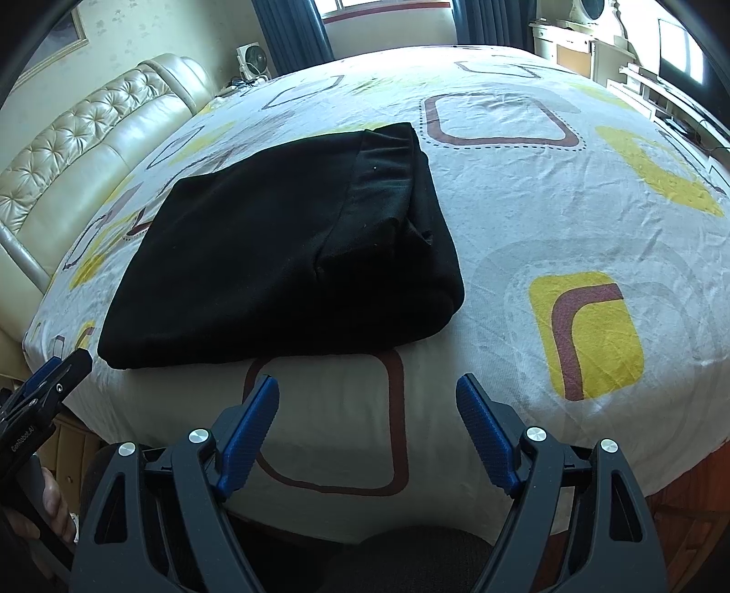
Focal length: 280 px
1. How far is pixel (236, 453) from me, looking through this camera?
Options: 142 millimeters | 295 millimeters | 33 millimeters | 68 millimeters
68 millimeters
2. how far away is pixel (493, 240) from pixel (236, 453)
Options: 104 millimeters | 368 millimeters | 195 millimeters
195 millimeters
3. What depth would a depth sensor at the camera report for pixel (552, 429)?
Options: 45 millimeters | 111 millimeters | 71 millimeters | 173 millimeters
111 millimeters
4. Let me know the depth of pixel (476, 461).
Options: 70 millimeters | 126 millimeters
126 millimeters
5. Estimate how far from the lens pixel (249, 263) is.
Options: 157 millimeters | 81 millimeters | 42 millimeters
157 millimeters
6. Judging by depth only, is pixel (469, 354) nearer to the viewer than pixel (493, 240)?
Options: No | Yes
Yes
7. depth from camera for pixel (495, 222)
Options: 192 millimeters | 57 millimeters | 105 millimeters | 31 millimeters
192 millimeters
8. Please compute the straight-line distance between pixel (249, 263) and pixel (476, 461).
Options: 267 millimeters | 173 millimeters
173 millimeters
